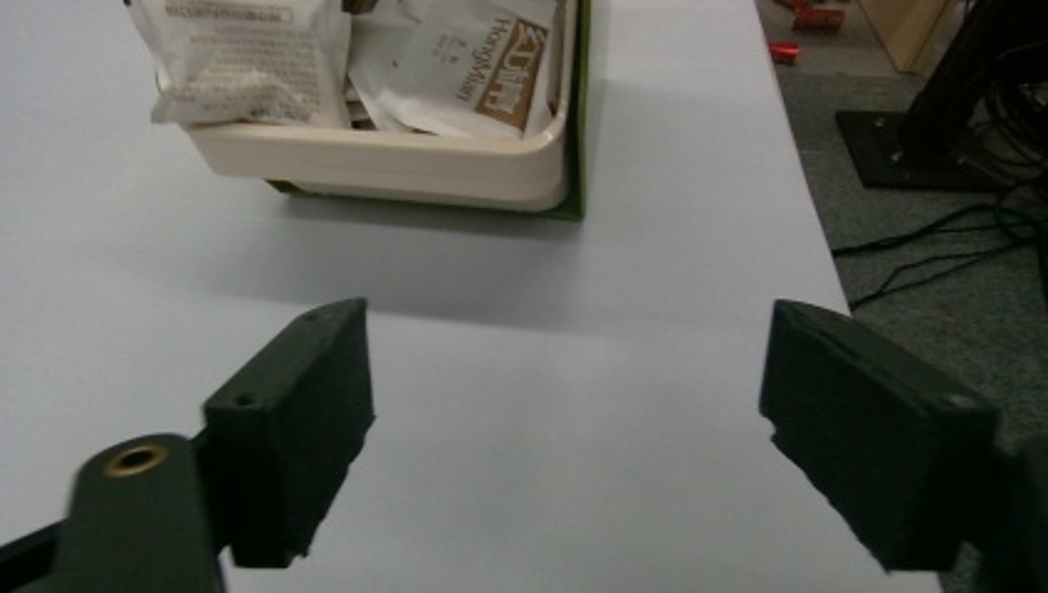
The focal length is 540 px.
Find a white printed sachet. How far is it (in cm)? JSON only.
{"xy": [248, 55], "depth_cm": 16.1}
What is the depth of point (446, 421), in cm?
17.3
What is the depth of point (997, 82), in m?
1.14
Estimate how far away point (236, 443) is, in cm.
6.5
